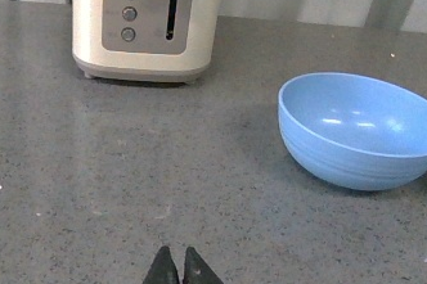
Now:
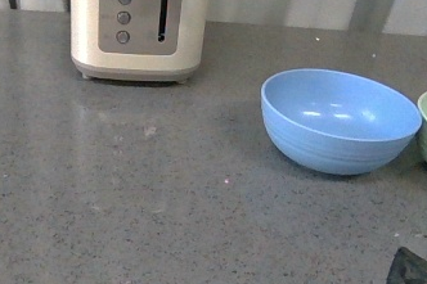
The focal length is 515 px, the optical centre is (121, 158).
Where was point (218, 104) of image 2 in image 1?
[228, 108]
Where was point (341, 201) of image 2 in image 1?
[364, 220]
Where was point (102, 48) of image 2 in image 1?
[106, 46]
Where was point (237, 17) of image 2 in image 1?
[247, 12]
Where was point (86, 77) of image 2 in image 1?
[88, 76]
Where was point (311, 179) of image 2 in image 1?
[331, 194]
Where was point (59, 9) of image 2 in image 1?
[61, 1]
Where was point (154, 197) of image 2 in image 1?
[161, 213]
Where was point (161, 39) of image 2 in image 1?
[169, 37]
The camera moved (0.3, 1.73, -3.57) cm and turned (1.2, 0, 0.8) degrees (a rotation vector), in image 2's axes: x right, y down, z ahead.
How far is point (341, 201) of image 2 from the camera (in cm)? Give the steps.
Match in image 1: (364, 220)
Lens distortion: small
With the camera's turn undone = (364, 220) rotated by (-1.2, 0, -0.8) degrees = (366, 228)
Disparity in y = 228 - 201 = 27 px
Pixels from centre = 228 - 158 = 70 px
Depth = (focal length · move down - pixels from centre · move ahead) / disparity = (515 · 1.73 - 70 · (-3.57)) / 27 = (890.95 - (-249.9)) / 27 = 1140.85 / 27 = 42.3 cm
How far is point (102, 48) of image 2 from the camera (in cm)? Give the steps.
Match in image 1: (106, 46)
Lens distortion: small
With the camera's turn undone = (106, 46) rotated by (-1.2, 0, -0.8) degrees = (105, 57)
Disparity in y = 57 - 48 = 9 px, too small to triangulate
Depth by eye ≈ 55.4 cm
